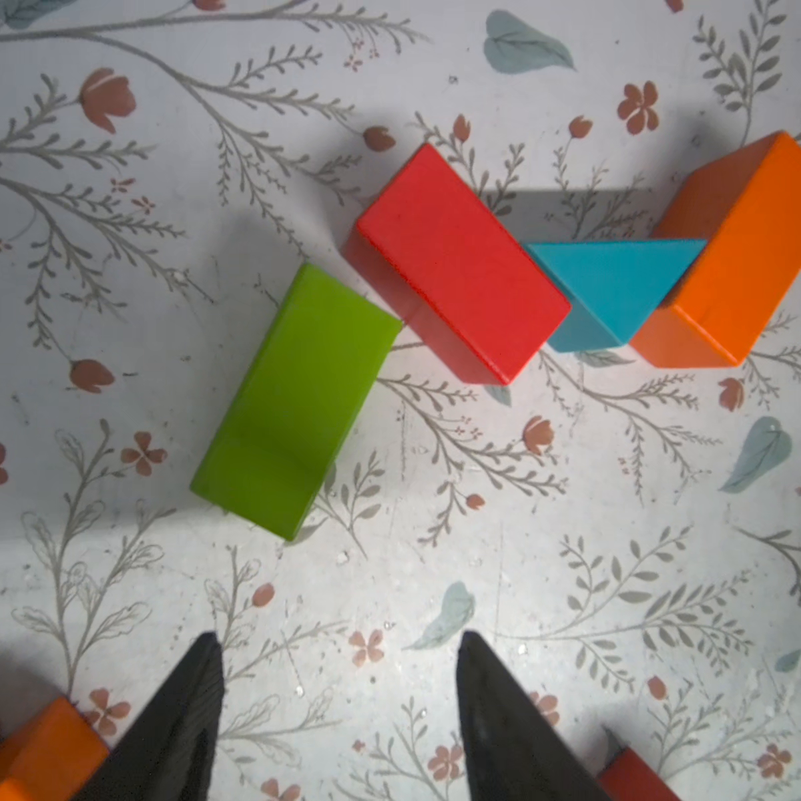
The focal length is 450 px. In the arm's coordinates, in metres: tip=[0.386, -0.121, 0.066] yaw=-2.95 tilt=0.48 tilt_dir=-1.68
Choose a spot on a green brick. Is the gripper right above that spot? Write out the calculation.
Green brick: pixel (295, 399)
Spot straight below the gripper: (312, 564)
Offset right in the image ≈ -0.008 m
Offset up in the image ≈ 0.050 m
Image right, in the arm's axes = (cos(yaw), sin(yaw)) = (cos(-2.95), sin(-2.95)) = (-0.982, -0.190)
Image up, in the arm's axes = (-sin(yaw), cos(yaw)) = (0.190, -0.982)
Move = offset right × image right + offset up × image up = -0.008 × (-0.982, -0.190) + 0.050 × (0.190, -0.982) = (0.017, -0.048) m
New position = tip + move = (0.386, -0.121) + (0.017, -0.048) = (0.403, -0.169) m
Distance to move = √(0.017² + (-0.048)²) = 0.051 m
Lined up (within 0.02 m)? 0.051 ≥ 0.02, so no
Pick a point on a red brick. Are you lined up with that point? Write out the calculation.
Red brick: pixel (462, 261)
Spot straight below the gripper: (312, 564)
Offset right in the image ≈ 0.036 m
Offset up in the image ≈ 0.084 m
Image right, in the arm's axes = (cos(yaw), sin(yaw)) = (cos(-2.95), sin(-2.95)) = (-0.982, -0.190)
Image up, in the arm's axes = (-sin(yaw), cos(yaw)) = (0.190, -0.982)
Move = offset right × image right + offset up × image up = 0.036 × (-0.982, -0.190) + 0.084 × (0.190, -0.982) = (-0.019, -0.089) m
New position = tip + move = (0.386, -0.121) + (-0.019, -0.089) = (0.367, -0.210) m
Distance to move = √((-0.019)² + (-0.089)²) = 0.091 m
Lined up (within 0.02 m)? 0.091 ≥ 0.02, so no
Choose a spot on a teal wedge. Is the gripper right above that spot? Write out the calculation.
Teal wedge: pixel (611, 278)
Spot straight below the gripper: (312, 564)
Offset right in the image ≈ 0.079 m
Offset up in the image ≈ 0.081 m
Image right, in the arm's axes = (cos(yaw), sin(yaw)) = (cos(-2.95), sin(-2.95)) = (-0.982, -0.190)
Image up, in the arm's axes = (-sin(yaw), cos(yaw)) = (0.190, -0.982)
Move = offset right × image right + offset up × image up = 0.079 × (-0.982, -0.190) + 0.081 × (0.190, -0.982) = (-0.062, -0.095) m
New position = tip + move = (0.386, -0.121) + (-0.062, -0.095) = (0.324, -0.216) m
Distance to move = √((-0.062)² + (-0.095)²) = 0.113 m
Lined up (within 0.02 m)? 0.113 ≥ 0.02, so no
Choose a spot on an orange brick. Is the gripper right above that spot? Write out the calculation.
Orange brick: pixel (742, 249)
Spot straight below the gripper: (312, 564)
Offset right in the image ≈ 0.120 m
Offset up in the image ≈ 0.091 m
Image right, in the arm's axes = (cos(yaw), sin(yaw)) = (cos(-2.95), sin(-2.95)) = (-0.982, -0.190)
Image up, in the arm's axes = (-sin(yaw), cos(yaw)) = (0.190, -0.982)
Move = offset right × image right + offset up × image up = 0.120 × (-0.982, -0.190) + 0.091 × (0.190, -0.982) = (-0.101, -0.112) m
New position = tip + move = (0.386, -0.121) + (-0.101, -0.112) = (0.285, -0.233) m
Distance to move = √((-0.101)² + (-0.112)²) = 0.151 m
Lined up (within 0.02 m)? 0.151 ≥ 0.02, so no
